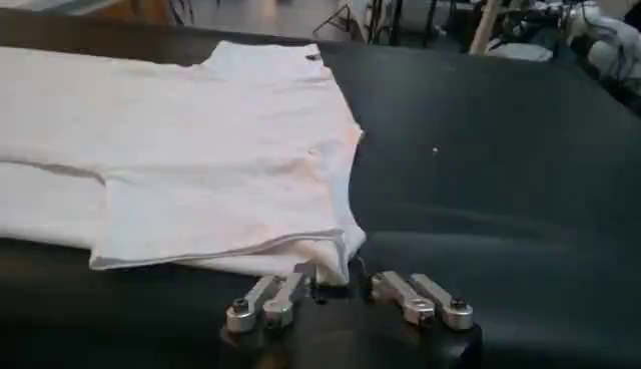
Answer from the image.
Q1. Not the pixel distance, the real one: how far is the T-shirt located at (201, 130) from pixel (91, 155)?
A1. 11.2 centimeters.

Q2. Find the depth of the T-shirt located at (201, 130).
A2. 37.7 centimeters.

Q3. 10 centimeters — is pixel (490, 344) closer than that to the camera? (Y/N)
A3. N.

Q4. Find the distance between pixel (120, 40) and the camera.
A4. 59.9 centimeters.

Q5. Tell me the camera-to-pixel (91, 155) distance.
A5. 32.8 centimeters.

